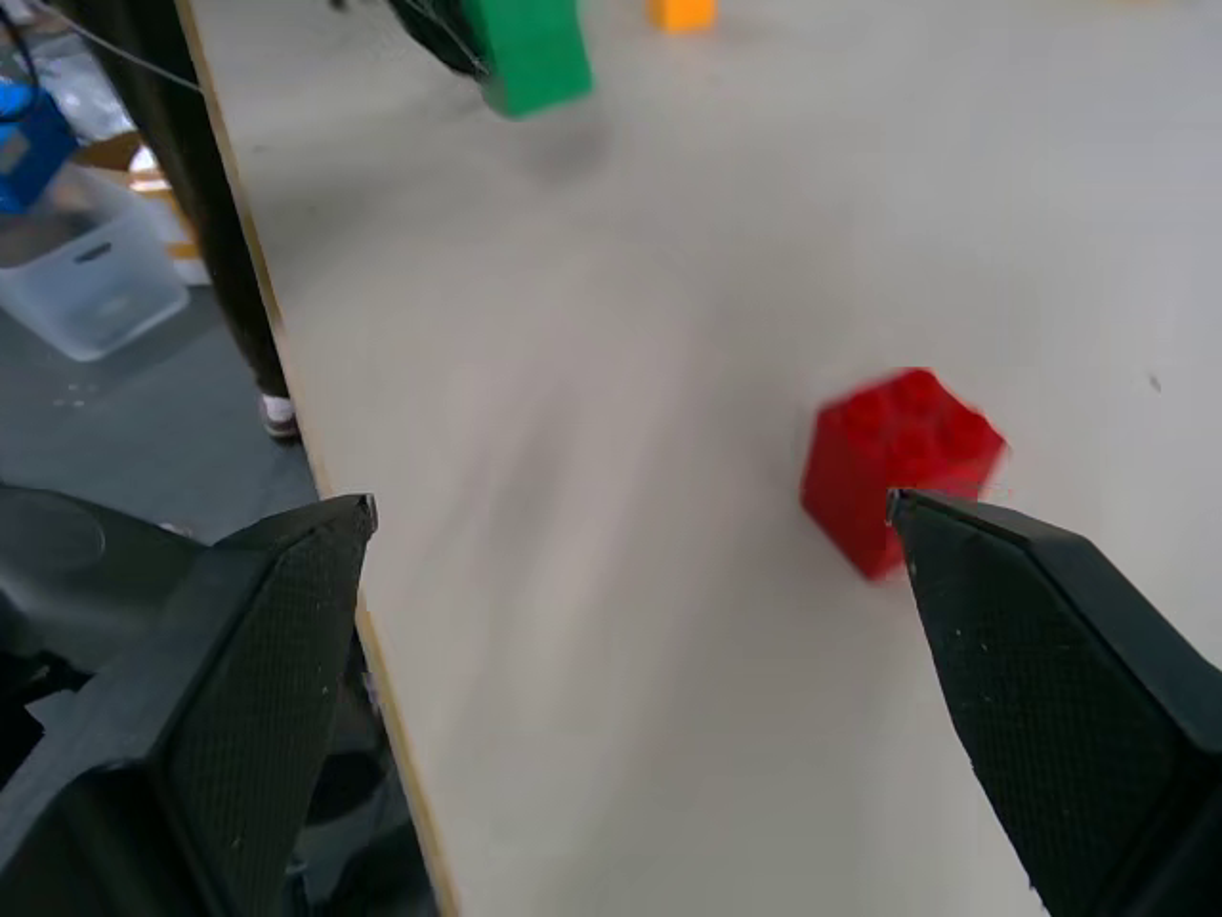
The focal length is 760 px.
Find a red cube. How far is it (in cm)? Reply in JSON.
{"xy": [890, 467], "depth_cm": 17.6}
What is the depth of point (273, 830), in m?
0.069
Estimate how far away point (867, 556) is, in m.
0.194
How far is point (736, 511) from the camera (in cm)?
21.6
